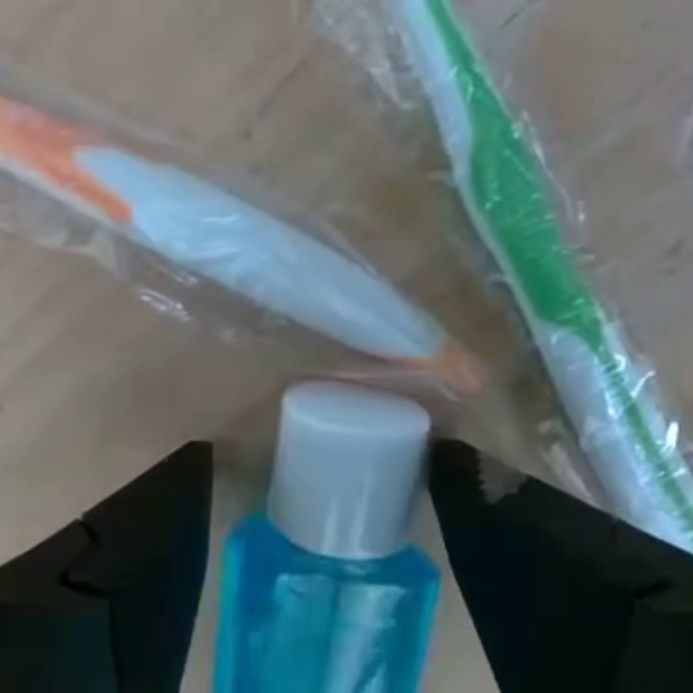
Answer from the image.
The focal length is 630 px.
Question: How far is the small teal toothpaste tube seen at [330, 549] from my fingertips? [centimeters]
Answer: 2 cm.

